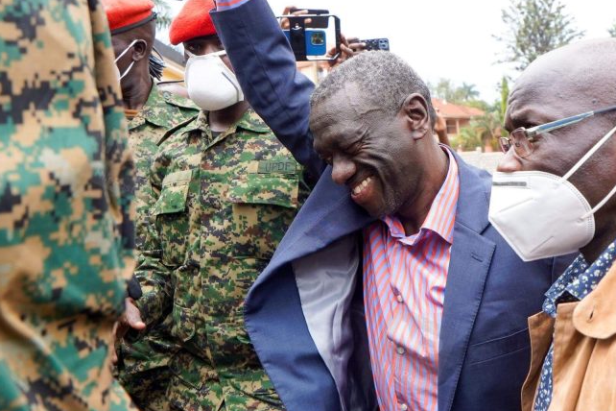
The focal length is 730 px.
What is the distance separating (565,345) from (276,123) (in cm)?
135

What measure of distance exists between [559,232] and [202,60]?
1.91 meters

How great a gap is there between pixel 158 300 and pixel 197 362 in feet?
1.10

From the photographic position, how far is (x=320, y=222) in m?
2.57

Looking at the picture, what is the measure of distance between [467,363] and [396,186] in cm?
64

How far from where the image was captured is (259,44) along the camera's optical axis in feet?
8.45

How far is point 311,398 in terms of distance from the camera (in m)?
2.50

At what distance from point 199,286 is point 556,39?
41.1 meters

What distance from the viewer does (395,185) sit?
8.15ft

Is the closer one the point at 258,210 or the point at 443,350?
the point at 443,350

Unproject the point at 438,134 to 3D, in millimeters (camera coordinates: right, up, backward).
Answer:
(535, 290, -2968)

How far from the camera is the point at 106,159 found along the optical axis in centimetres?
105

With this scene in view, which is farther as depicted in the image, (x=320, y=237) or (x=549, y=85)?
(x=320, y=237)

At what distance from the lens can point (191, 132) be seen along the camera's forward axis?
11.4 feet

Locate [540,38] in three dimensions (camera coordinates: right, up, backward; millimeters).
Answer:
(13507, 9669, -41039)

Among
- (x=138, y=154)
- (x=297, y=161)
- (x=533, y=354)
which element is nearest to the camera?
(x=533, y=354)

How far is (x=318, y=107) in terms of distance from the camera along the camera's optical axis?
98.8 inches

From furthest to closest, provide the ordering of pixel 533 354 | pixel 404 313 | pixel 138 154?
pixel 138 154
pixel 404 313
pixel 533 354

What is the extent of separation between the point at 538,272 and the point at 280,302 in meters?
0.90

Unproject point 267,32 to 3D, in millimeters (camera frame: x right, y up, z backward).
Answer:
(-143, 612, -2579)

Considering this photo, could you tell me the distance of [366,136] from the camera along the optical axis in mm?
2454

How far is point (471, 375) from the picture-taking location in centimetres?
219

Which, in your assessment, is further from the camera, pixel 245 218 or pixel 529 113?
pixel 245 218
